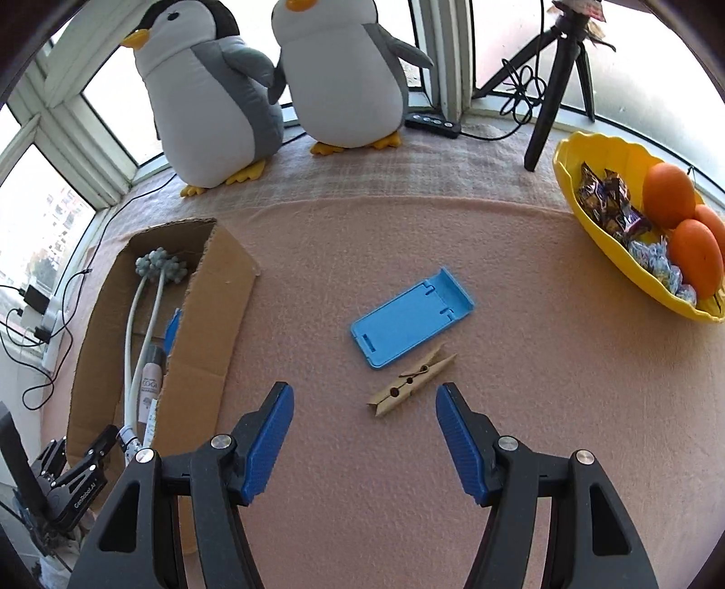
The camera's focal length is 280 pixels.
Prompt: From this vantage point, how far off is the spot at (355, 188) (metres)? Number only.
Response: 0.25

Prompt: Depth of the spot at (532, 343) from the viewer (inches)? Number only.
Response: 6

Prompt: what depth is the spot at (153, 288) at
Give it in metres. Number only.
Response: 0.25

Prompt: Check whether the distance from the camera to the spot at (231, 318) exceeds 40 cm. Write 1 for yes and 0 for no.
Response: 0

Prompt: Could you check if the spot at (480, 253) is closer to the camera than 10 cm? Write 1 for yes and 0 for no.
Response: 0

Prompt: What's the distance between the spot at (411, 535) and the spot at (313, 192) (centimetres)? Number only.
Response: 30

